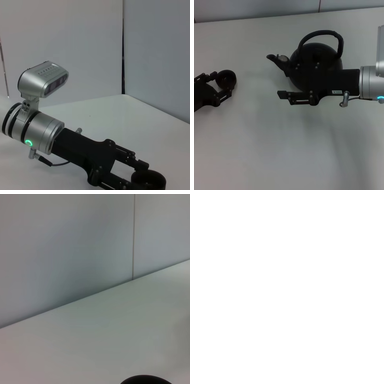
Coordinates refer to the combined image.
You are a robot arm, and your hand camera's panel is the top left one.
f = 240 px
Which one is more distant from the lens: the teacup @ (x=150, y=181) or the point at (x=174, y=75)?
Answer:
point at (x=174, y=75)
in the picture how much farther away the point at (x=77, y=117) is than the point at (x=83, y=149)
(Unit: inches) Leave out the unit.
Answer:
13.4
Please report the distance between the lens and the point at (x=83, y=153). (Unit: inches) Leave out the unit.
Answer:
13.9
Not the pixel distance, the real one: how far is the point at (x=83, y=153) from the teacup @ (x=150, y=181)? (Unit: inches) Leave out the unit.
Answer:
4.5
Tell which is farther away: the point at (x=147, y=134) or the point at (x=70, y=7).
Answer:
point at (x=70, y=7)
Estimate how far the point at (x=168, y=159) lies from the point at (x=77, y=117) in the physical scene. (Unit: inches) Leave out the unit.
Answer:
11.9
